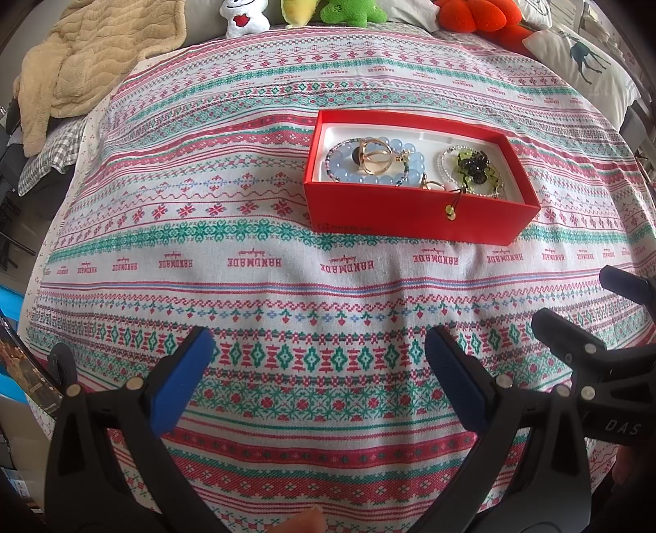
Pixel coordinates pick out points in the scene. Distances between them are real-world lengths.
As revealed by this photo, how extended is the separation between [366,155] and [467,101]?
0.885ft

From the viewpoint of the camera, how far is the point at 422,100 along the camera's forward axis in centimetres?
24.9

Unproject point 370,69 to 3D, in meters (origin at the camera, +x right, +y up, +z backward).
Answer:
(0.080, 0.285, -0.297)

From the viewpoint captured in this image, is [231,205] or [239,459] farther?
[231,205]

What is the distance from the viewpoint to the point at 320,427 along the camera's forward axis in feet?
0.428

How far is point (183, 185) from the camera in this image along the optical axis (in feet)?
0.692

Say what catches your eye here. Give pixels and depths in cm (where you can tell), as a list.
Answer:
- red box (414, 221): 17.3 cm
- patterned bedspread (254, 229): 18.6 cm
- pale blue bead bracelet (360, 174)

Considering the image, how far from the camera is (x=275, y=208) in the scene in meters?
0.201

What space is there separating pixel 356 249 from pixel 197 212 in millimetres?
136

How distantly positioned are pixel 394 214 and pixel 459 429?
0.519 ft

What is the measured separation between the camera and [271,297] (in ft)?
0.573

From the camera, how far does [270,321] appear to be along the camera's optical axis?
0.544ft

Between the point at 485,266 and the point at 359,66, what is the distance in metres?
0.336

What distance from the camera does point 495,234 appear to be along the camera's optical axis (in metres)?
0.168

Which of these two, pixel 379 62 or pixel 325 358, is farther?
pixel 379 62

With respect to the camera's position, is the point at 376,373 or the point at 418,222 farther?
the point at 418,222

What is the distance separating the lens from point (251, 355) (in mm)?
157

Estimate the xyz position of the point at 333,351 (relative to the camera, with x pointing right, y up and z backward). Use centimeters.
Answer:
(1.1, -6.2, -15.9)
